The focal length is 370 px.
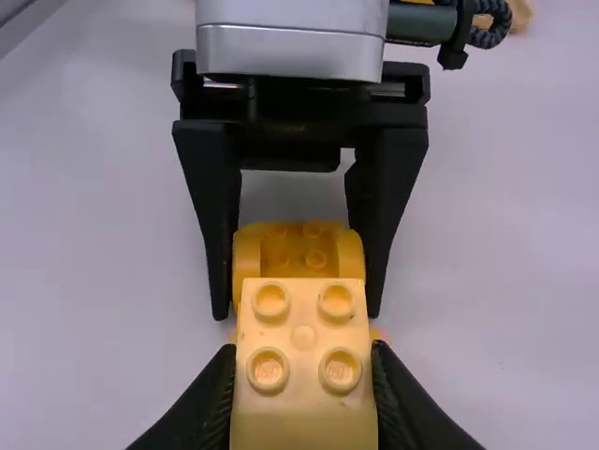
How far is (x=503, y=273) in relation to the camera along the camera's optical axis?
0.19 metres

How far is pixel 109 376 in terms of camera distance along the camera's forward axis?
148mm

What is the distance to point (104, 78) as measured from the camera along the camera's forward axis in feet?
0.92

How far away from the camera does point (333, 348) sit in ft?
0.28

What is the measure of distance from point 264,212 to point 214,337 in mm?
76

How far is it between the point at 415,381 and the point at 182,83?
0.418 feet

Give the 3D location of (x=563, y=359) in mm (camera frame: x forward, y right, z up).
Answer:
(165, 120, -59)

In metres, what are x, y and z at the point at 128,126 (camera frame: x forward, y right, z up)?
(0.246, -0.116, 0.069)

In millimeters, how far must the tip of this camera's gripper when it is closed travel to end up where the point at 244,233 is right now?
75

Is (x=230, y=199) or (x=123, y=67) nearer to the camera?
(x=230, y=199)

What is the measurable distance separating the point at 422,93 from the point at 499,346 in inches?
4.64

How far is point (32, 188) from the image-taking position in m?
0.21

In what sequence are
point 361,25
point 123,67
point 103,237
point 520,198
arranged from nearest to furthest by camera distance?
point 361,25 → point 103,237 → point 520,198 → point 123,67

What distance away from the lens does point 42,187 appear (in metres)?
0.21

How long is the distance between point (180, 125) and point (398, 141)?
80 mm

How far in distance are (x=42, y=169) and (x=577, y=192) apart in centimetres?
33.4

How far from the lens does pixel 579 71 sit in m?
0.34

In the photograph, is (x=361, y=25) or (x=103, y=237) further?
(x=103, y=237)

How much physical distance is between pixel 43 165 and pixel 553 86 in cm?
39.9

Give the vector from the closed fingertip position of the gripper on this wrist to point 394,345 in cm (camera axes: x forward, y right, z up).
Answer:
(6.9, 4.1, -1.7)

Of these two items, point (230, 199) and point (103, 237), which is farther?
point (103, 237)

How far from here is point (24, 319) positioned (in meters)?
0.16

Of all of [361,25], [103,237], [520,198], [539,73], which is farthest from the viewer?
[539,73]

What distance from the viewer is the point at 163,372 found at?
150 mm

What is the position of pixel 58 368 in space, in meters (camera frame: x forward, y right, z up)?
(0.148, -0.099, -0.057)

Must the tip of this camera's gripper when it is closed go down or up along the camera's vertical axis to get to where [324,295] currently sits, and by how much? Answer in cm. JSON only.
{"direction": "up", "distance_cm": 1.8}

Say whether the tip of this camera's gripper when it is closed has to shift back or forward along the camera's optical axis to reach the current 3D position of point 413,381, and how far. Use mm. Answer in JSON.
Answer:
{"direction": "back", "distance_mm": 24}
